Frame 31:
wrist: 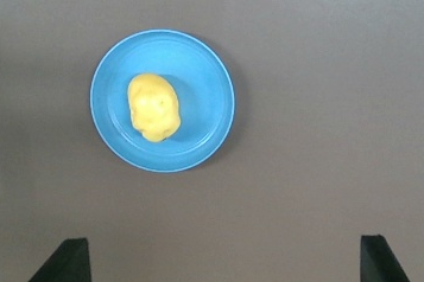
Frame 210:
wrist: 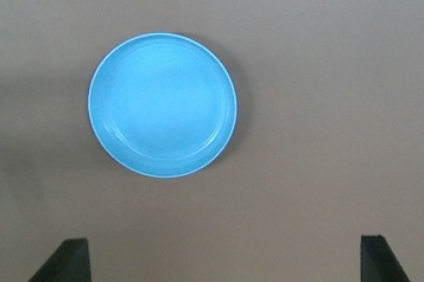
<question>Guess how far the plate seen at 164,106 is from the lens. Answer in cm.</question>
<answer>62.3</answer>
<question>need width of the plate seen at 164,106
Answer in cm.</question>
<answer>19.7</answer>
